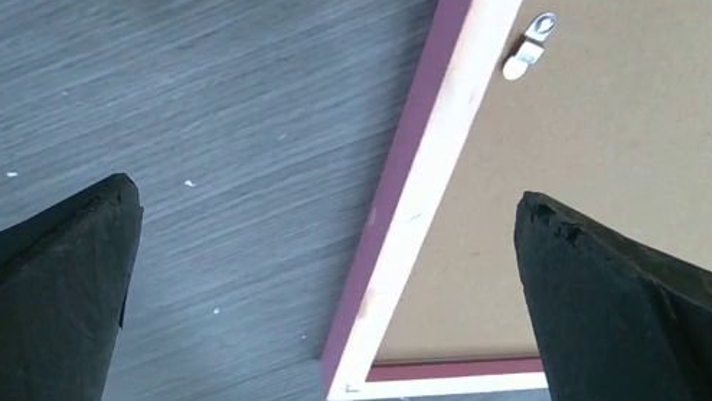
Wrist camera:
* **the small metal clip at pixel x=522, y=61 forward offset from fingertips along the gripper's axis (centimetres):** 6
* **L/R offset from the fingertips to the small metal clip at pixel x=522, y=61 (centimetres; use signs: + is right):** 6
